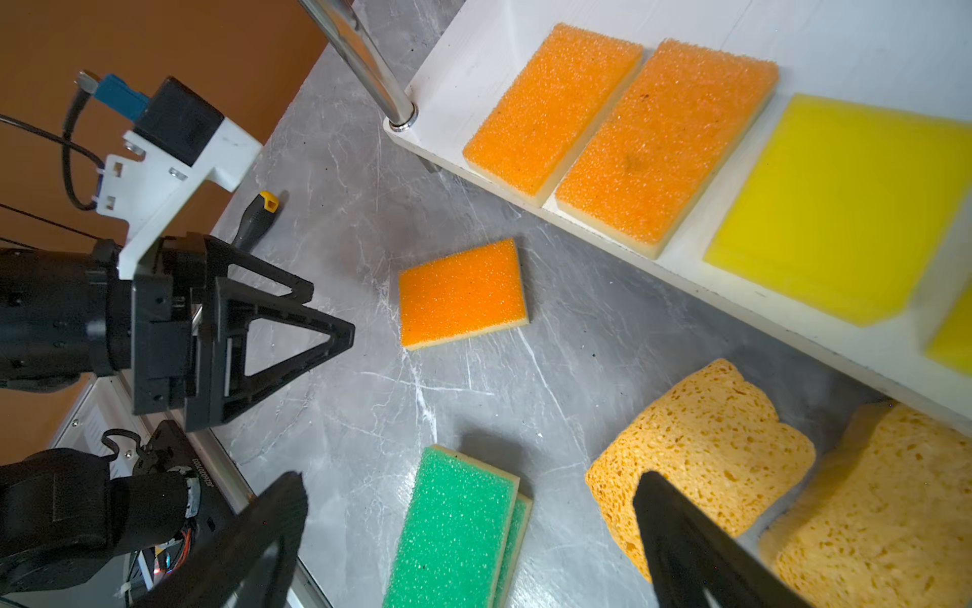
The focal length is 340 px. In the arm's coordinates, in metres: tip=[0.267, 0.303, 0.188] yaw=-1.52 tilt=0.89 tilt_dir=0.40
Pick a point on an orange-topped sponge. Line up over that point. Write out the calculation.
Orange-topped sponge: pixel (686, 110)
Where the gripper would land: (563, 450)
Error right in the image ≈ 0.098 m
Error up in the image ≈ 0.173 m
Image right, in the arm's axes = (cos(yaw), sin(yaw)) = (cos(-1.52), sin(-1.52)) = (0.051, -0.999)
Image up, in the arm's axes = (-sin(yaw), cos(yaw)) = (0.999, 0.051)
Move = error right × image right + error up × image up = 0.098 × (0.051, -0.999) + 0.173 × (0.999, 0.051) = (0.178, -0.089) m
Target = tip + move = (0.267, 0.303) + (0.178, -0.089) = (0.445, 0.214) m
Length of the move = √(0.178² + (-0.089)²) = 0.199 m
Lined up before moving (within 0.02 m)? 0.199 ≥ 0.02, so no
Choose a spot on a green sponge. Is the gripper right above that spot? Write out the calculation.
Green sponge: pixel (463, 495)
Where the gripper would land: (563, 450)
Error right in the image ≈ -0.061 m
Error up in the image ≈ -0.025 m
Image right, in the arm's axes = (cos(yaw), sin(yaw)) = (cos(-1.52), sin(-1.52)) = (0.051, -0.999)
Image up, in the arm's axes = (-sin(yaw), cos(yaw)) = (0.999, 0.051)
Move = error right × image right + error up × image up = -0.061 × (0.051, -0.999) + (-0.025) × (0.999, 0.051) = (-0.028, 0.060) m
Target = tip + move = (0.267, 0.303) + (-0.028, 0.060) = (0.239, 0.363) m
Length of the move = √((-0.028)² + 0.060²) = 0.066 m
Lined up (within 0.02 m)? 0.066 ≥ 0.02, so no
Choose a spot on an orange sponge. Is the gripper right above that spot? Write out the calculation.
Orange sponge: pixel (528, 142)
Where the gripper would land: (563, 450)
Error right in the image ≈ 0.005 m, ignoring height (the point only appears left of the landing spot because of the viewpoint)
Error up in the image ≈ 0.185 m
Image right, in the arm's axes = (cos(yaw), sin(yaw)) = (cos(-1.52), sin(-1.52)) = (0.051, -0.999)
Image up, in the arm's axes = (-sin(yaw), cos(yaw)) = (0.999, 0.051)
Move = error right × image right + error up × image up = 0.005 × (0.051, -0.999) + 0.185 × (0.999, 0.051) = (0.185, 0.004) m
Target = tip + move = (0.267, 0.303) + (0.185, 0.004) = (0.452, 0.307) m
Length of the move = √(0.185² + 0.004²) = 0.185 m
Lined up (within 0.02 m)? 0.185 ≥ 0.02, so no
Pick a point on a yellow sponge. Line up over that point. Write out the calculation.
Yellow sponge: pixel (835, 226)
Where the gripper would land: (563, 450)
Error right in the image ≈ 0.139 m
Error up in the image ≈ 0.091 m
Image right, in the arm's axes = (cos(yaw), sin(yaw)) = (cos(-1.52), sin(-1.52)) = (0.051, -0.999)
Image up, in the arm's axes = (-sin(yaw), cos(yaw)) = (0.999, 0.051)
Move = error right × image right + error up × image up = 0.139 × (0.051, -0.999) + 0.091 × (0.999, 0.051) = (0.098, -0.134) m
Target = tip + move = (0.267, 0.303) + (0.098, -0.134) = (0.365, 0.169) m
Length of the move = √(0.098² + (-0.134)²) = 0.166 m
Lined up before moving (within 0.02 m)? 0.166 ≥ 0.02, so no
